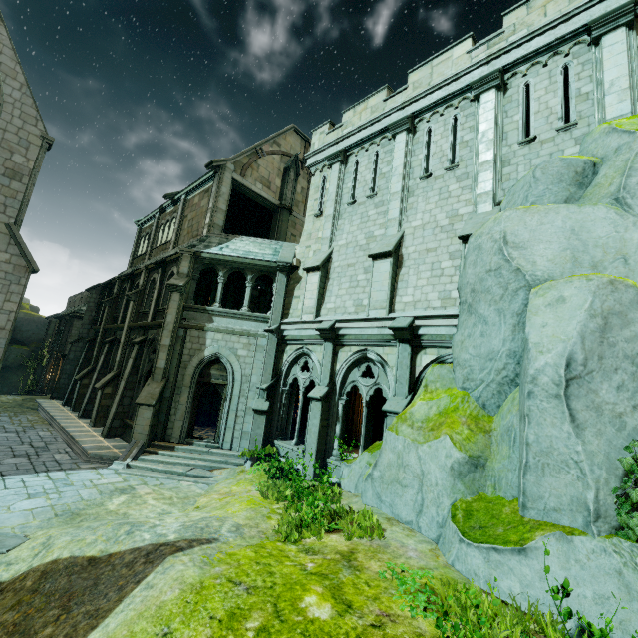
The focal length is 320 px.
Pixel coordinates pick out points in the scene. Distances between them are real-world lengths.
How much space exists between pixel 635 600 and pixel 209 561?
6.26 metres

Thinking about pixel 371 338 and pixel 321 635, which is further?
pixel 371 338

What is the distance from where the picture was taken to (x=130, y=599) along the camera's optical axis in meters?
4.71

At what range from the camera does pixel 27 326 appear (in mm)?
41375

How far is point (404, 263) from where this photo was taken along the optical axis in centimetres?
1130

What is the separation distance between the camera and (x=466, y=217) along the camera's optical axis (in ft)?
33.7

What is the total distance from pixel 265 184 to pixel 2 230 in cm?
1304

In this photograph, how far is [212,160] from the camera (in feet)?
55.8

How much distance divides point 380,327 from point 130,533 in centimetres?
847

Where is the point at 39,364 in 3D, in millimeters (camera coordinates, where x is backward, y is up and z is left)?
(-39500, -5616, 34624)

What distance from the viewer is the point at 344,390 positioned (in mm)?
12008

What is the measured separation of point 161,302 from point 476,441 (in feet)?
49.6

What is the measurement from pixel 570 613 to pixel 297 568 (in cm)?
381

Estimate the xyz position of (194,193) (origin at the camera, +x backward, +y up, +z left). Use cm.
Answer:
(-1980, 776, 770)

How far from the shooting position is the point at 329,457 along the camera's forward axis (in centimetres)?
1154

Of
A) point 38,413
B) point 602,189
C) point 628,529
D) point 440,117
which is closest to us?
point 628,529

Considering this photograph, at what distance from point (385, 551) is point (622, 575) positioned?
3.45 metres

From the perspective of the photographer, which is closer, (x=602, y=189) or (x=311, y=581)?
(x=311, y=581)

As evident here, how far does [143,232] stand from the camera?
83.7ft

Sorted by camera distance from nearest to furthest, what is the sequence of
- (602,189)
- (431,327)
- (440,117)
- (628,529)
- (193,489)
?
1. (628,529)
2. (602,189)
3. (431,327)
4. (193,489)
5. (440,117)

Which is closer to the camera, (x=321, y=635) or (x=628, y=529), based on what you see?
(x=321, y=635)

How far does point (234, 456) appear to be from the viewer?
522 inches

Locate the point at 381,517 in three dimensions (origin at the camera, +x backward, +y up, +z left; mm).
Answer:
(-7559, -4712, -1476)
